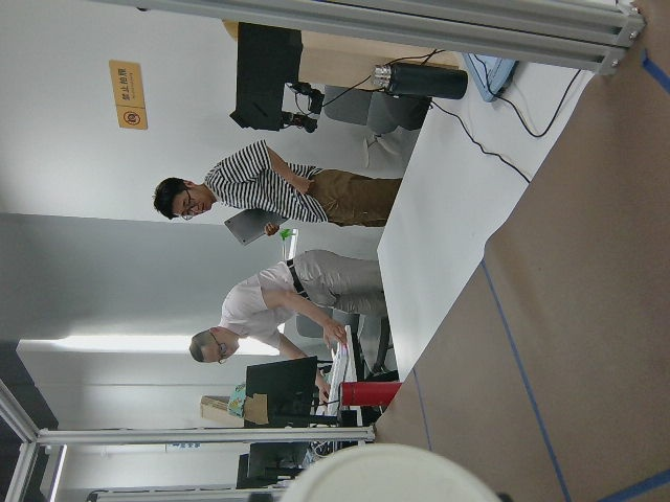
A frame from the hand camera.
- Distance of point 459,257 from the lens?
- 45.7 inches
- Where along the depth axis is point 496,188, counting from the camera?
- 39.5 inches
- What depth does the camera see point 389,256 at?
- 67.2 inches
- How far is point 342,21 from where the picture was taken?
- 18.7 inches
